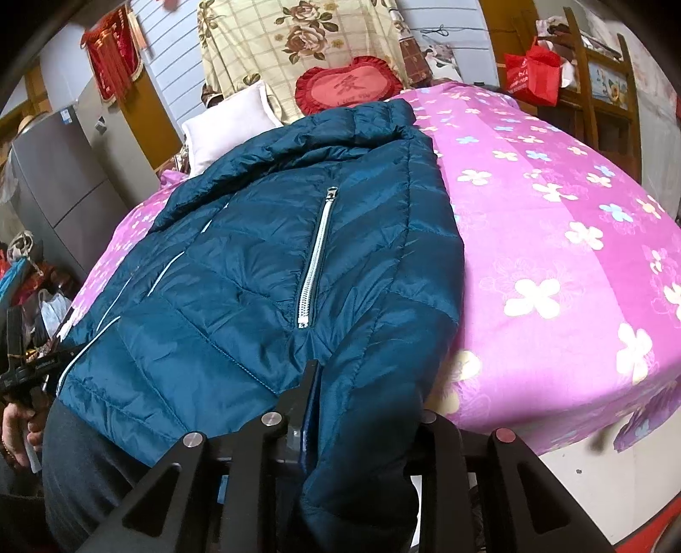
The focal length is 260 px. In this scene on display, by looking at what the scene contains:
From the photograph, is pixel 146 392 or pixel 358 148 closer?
pixel 146 392

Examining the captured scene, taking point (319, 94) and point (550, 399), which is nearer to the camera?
point (550, 399)

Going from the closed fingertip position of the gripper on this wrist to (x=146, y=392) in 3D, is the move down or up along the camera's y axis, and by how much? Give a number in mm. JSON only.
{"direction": "down", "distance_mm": 20}

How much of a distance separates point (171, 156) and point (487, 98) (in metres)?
1.67

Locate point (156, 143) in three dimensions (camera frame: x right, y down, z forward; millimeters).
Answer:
(-1173, -999, 1110)

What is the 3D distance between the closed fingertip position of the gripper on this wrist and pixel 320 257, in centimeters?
8.6

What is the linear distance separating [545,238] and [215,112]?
122.7 cm

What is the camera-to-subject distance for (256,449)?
0.06 meters

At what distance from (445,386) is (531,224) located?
0.15m

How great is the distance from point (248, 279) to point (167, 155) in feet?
5.59

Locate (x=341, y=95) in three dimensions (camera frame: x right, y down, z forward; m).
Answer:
(-0.004, -0.848, 0.838)

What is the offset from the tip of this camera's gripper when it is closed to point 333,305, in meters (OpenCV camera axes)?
(-0.007, -0.034, 0.015)

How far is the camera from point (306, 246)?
19.7 centimetres

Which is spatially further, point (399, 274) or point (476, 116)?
point (476, 116)

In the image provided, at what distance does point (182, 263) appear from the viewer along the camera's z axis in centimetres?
22.9

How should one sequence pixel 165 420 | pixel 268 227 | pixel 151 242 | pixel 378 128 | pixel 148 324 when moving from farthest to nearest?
1. pixel 151 242
2. pixel 378 128
3. pixel 268 227
4. pixel 148 324
5. pixel 165 420

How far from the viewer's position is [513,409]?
9.6 centimetres

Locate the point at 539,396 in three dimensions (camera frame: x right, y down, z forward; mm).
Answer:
(94, 45, 94)

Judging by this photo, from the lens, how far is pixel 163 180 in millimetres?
927

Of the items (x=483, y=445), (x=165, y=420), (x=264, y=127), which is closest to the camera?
(x=483, y=445)

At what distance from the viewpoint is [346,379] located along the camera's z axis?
9.0 centimetres

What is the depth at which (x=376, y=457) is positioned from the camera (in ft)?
0.20

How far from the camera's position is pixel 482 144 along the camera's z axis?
292mm

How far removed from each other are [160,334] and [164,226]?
0.36 m

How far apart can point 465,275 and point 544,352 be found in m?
0.07

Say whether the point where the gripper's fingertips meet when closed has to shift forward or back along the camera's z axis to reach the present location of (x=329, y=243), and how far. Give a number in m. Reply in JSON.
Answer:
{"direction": "forward", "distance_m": 0.059}

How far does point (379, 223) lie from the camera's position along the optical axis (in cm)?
17.4
